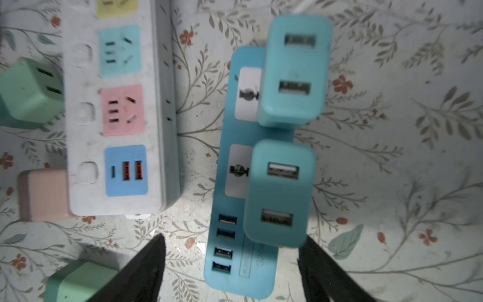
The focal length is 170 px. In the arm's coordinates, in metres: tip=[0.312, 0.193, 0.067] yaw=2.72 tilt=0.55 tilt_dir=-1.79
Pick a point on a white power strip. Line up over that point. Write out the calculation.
White power strip: pixel (118, 52)
Going straight down, the gripper lands at: (234, 228)
Gap right in the picture ≈ -0.086 m
Gap up in the picture ≈ 0.118 m
Picture right, in the arm's axes = (cos(yaw), sin(yaw)) = (cos(2.72), sin(2.72)) = (-0.912, 0.409)
Picture up, in the arm's axes = (-sin(yaw), cos(yaw)) = (-0.409, -0.912)
Move = gap right × picture right + gap up × picture up = -0.086 × (-0.912, 0.409) + 0.118 × (-0.409, -0.912) = (0.030, -0.143) m
New position = tip + move = (0.312, 0.193) + (0.030, -0.143) = (0.342, 0.050) m
Distance to move = √(0.030² + (-0.143)²) = 0.146 m
Lined up before the move (within 0.02 m)? 0.146 ≥ 0.02, so no
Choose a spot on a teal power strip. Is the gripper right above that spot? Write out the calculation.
Teal power strip: pixel (240, 261)
Going straight down, the gripper lands at: (234, 228)
Gap right in the picture ≈ 0.004 m
Gap up in the picture ≈ -0.021 m
Picture right, in the arm's axes = (cos(yaw), sin(yaw)) = (cos(2.72), sin(2.72)) = (-0.912, 0.409)
Picture up, in the arm's axes = (-sin(yaw), cos(yaw)) = (-0.409, -0.912)
Move = gap right × picture right + gap up × picture up = 0.004 × (-0.912, 0.409) + (-0.021) × (-0.409, -0.912) = (0.005, 0.021) m
New position = tip + move = (0.312, 0.193) + (0.005, 0.021) = (0.317, 0.214) m
Distance to move = √(0.005² + 0.021²) = 0.022 m
Lined up (within 0.02 m)? 0.022 ≥ 0.02, so no
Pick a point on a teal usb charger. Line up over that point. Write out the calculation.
Teal usb charger: pixel (284, 161)
Going straight down, the gripper lands at: (234, 228)
Gap right in the picture ≈ 0.026 m
Gap up in the picture ≈ 0.042 m
Picture right, in the arm's axes = (cos(yaw), sin(yaw)) = (cos(2.72), sin(2.72)) = (-0.912, 0.409)
Picture up, in the arm's axes = (-sin(yaw), cos(yaw)) = (-0.409, -0.912)
Move = gap right × picture right + gap up × picture up = 0.026 × (-0.912, 0.409) + 0.042 × (-0.409, -0.912) = (-0.041, -0.028) m
New position = tip + move = (0.312, 0.193) + (-0.041, -0.028) = (0.271, 0.165) m
Distance to move = √((-0.041)² + (-0.028)²) = 0.050 m
Lined up before the move (within 0.02 m)? 0.050 ≥ 0.02, so no
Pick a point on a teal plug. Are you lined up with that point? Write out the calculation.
Teal plug: pixel (31, 82)
Going straight down, the gripper lands at: (234, 228)
Gap right in the picture ≈ -0.168 m
Gap up in the picture ≈ 0.104 m
Picture right, in the arm's axes = (cos(yaw), sin(yaw)) = (cos(2.72), sin(2.72)) = (-0.912, 0.409)
Picture up, in the arm's axes = (-sin(yaw), cos(yaw)) = (-0.409, -0.912)
Move = gap right × picture right + gap up × picture up = -0.168 × (-0.912, 0.409) + 0.104 × (-0.409, -0.912) = (0.111, -0.164) m
New position = tip + move = (0.312, 0.193) + (0.111, -0.164) = (0.423, 0.029) m
Distance to move = √(0.111² + (-0.164)²) = 0.198 m
Lined up (within 0.02 m)? 0.198 ≥ 0.02, so no
